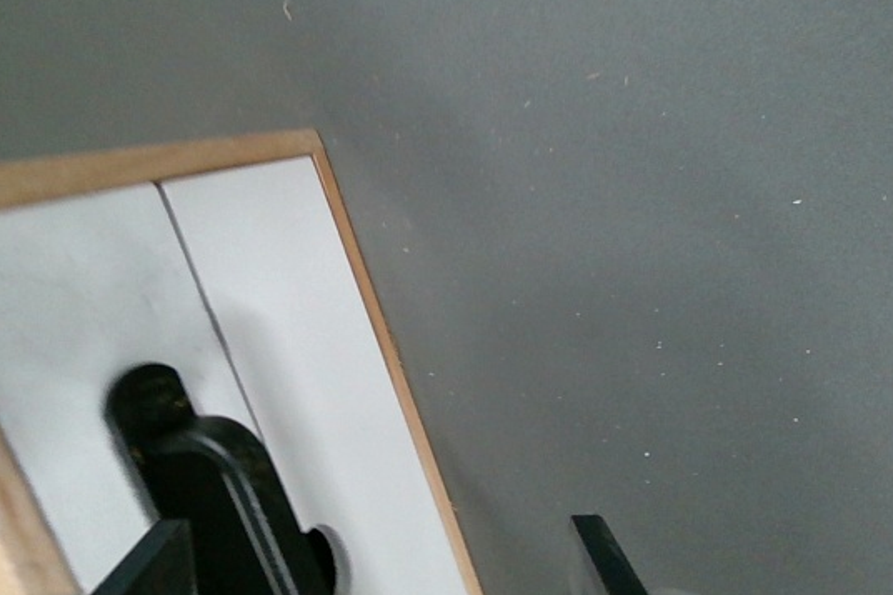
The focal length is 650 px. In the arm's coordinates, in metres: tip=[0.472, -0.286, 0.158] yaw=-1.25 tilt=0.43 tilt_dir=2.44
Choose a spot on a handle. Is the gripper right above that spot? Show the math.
Handle: pixel (245, 544)
Going straight down, the gripper lands at: (529, 342)
Error right in the picture ≈ -0.046 m
Error up in the picture ≈ -0.010 m
Picture right, in the arm's axes = (cos(yaw), sin(yaw)) = (cos(-1.25), sin(-1.25)) = (0.315, -0.949)
Picture up, in the arm's axes = (-sin(yaw), cos(yaw)) = (0.949, 0.315)
Move = error right × picture right + error up × picture up = -0.046 × (0.315, -0.949) + (-0.010) × (0.949, 0.315) = (-0.024, 0.041) m
New position = tip + move = (0.472, -0.286) + (-0.024, 0.041) = (0.448, -0.245) m
Length of the move = √((-0.024)² + 0.041²) = 0.048 m
Lined up (within 0.02 m)? 0.048 ≥ 0.02, so no
